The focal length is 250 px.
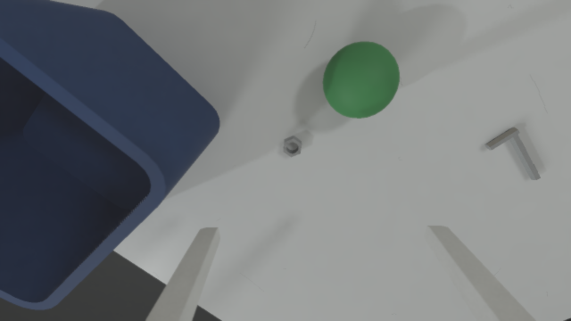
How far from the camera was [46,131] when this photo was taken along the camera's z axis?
0.598 ft

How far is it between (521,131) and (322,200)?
0.498ft

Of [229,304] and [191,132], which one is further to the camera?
[229,304]

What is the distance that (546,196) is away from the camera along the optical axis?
0.202 metres

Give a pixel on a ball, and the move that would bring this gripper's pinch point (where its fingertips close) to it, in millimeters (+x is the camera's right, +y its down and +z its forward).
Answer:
[360, 79], offset (23, -71, 21)

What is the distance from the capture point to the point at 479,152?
186 millimetres

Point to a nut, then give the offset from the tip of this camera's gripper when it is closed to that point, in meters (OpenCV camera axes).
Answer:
(292,152), offset (-0.010, -0.036, 0.080)

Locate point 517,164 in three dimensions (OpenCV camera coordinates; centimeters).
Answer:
(17.7, 0.3, 19.0)

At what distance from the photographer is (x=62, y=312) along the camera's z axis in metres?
1.764

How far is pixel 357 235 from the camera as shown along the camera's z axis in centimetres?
22.2

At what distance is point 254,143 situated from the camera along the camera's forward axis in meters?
0.187

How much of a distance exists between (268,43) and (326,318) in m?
0.277

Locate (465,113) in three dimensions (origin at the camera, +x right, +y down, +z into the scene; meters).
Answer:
(0.126, -0.033, 0.175)

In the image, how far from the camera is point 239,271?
0.243 metres

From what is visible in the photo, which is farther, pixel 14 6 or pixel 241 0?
pixel 241 0

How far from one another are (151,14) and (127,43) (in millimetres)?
27

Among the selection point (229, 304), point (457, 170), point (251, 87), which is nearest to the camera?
point (251, 87)

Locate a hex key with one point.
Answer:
(518, 149)

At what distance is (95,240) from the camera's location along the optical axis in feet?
0.579

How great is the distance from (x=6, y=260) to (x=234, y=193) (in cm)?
13.4

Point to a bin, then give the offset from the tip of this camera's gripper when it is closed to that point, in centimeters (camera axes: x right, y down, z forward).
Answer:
[69,159], offset (-18.1, -3.1, 8.6)
